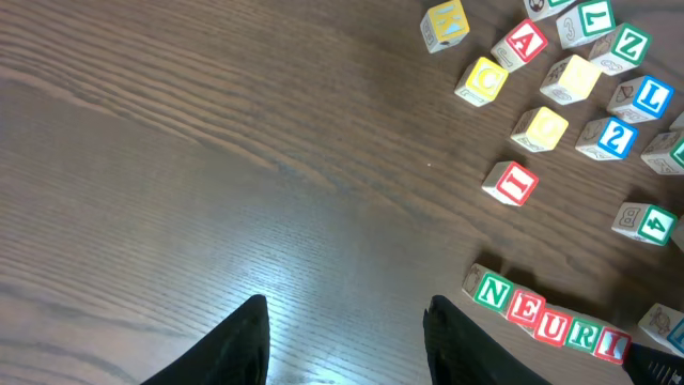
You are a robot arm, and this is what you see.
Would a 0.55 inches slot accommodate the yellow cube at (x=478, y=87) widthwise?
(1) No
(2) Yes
(1) No
